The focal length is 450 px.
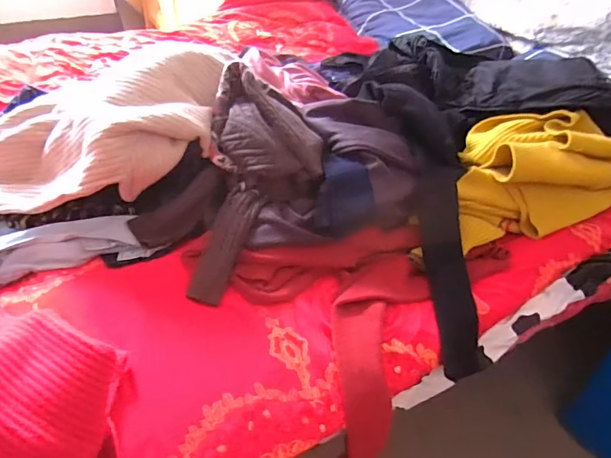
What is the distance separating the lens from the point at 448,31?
4.412 feet

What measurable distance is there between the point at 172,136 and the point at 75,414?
0.437 metres

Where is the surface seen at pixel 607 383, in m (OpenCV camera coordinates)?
(0.624, 0.320, 0.978)

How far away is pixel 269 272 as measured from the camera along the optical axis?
2.179ft

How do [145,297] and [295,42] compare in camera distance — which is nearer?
[145,297]

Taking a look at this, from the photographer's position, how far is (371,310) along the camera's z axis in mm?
637

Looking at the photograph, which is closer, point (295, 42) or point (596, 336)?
point (596, 336)

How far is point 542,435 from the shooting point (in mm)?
1058

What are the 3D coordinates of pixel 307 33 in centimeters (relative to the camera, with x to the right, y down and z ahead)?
(0.4, -63.0, 144.4)

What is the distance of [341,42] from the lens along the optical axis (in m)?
1.418

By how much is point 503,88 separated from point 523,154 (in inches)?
9.11

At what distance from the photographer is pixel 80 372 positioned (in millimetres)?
422

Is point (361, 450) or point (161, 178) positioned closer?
point (361, 450)

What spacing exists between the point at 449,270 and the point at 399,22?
1018 mm

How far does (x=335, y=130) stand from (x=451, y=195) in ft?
0.722

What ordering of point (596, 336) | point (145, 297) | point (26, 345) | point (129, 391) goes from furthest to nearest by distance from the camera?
point (596, 336) → point (145, 297) → point (129, 391) → point (26, 345)

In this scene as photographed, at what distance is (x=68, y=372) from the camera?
0.422m

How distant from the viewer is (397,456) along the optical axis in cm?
114.7

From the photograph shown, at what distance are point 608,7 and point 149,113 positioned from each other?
1136 mm

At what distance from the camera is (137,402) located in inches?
19.81

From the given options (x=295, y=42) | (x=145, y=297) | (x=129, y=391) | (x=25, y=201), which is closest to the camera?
(x=129, y=391)

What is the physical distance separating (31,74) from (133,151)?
27.51 inches

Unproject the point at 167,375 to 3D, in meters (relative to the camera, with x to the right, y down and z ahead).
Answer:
(-0.170, 0.180, 0.537)
